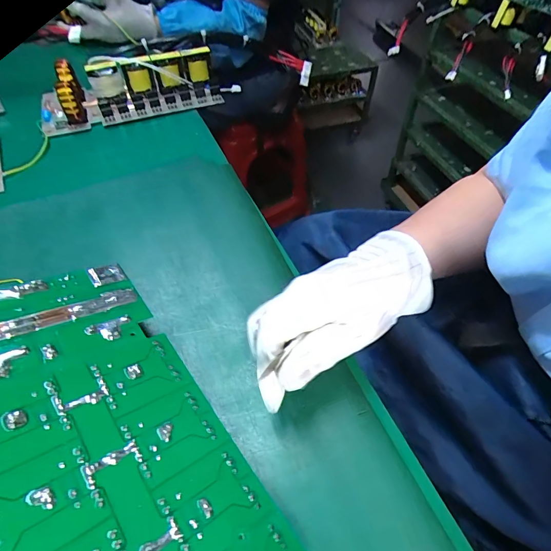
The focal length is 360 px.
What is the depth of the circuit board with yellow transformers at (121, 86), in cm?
54.8
